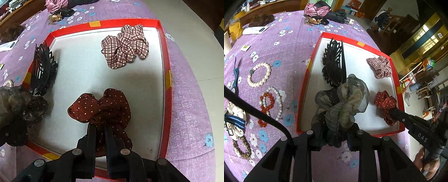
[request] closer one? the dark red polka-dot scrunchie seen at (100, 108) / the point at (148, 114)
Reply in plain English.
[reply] Going with the dark red polka-dot scrunchie seen at (100, 108).
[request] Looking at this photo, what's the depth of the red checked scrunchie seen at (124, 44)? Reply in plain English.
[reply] Depth: 0.176 m.
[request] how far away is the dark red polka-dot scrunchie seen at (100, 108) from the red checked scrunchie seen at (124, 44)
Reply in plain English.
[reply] That's roughly 0.106 m.
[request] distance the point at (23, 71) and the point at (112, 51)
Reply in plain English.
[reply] Best guess: 0.262 m.
